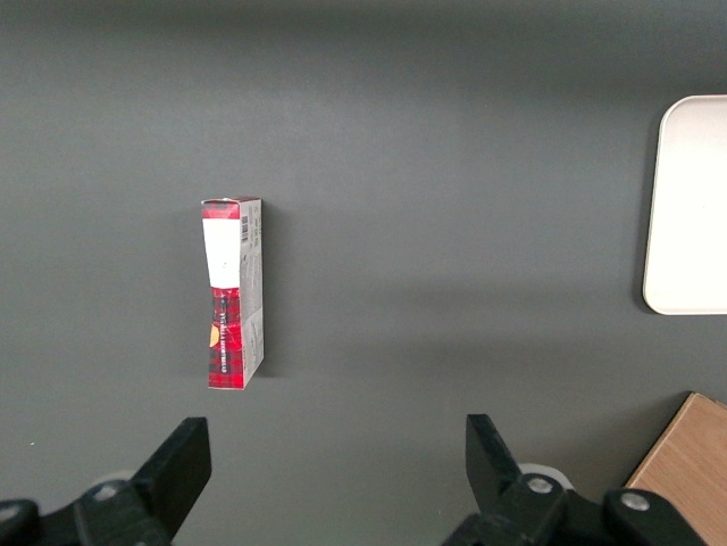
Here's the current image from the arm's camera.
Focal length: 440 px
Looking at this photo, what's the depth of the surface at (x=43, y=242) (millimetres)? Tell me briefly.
Approximately 537mm.

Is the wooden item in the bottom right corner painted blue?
No, it's brown.

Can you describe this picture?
A narrow upright-looking box in red plaid and white sits on a plain grey surface, with a white rounded-corner object and a wooden item at the right and black gripper fingers at the bottom.

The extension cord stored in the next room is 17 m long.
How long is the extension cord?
17 m

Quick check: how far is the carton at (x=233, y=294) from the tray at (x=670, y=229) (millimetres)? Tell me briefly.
Looks like 526mm.

